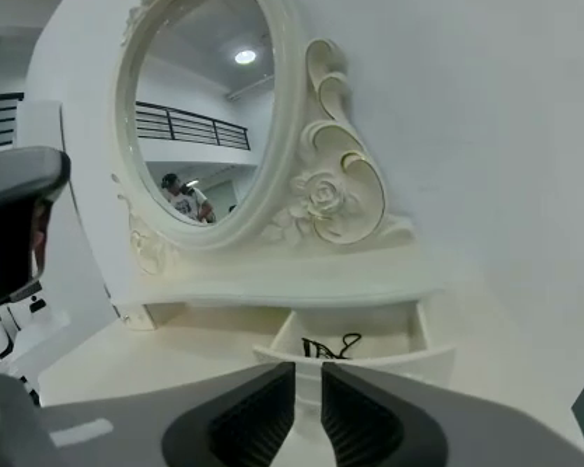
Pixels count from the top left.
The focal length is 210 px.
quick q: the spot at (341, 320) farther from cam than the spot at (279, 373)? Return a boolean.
true

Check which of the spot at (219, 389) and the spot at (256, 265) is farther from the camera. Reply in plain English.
From the camera's viewpoint, the farther of the spot at (219, 389) and the spot at (256, 265) is the spot at (256, 265).

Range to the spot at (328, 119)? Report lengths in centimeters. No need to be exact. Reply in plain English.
Along the camera's viewing axis, the spot at (328, 119) is 28cm out.

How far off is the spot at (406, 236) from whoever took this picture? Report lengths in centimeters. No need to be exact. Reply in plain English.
The spot at (406, 236) sits 28cm from the camera.

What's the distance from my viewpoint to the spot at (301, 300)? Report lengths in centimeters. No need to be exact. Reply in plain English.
From the lens, the spot at (301, 300) is about 22cm away.

